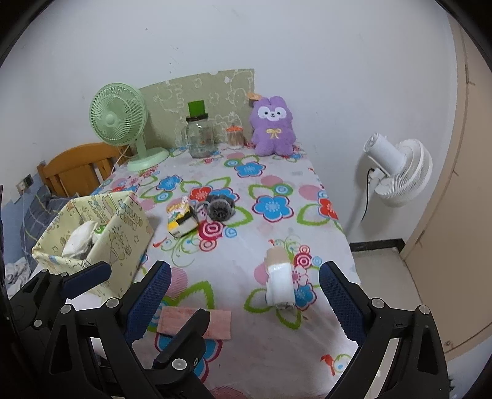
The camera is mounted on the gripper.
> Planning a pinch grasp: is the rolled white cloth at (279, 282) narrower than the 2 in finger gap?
Yep
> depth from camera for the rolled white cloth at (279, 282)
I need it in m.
The rolled white cloth at (279, 282) has a depth from the camera of 0.225 m.
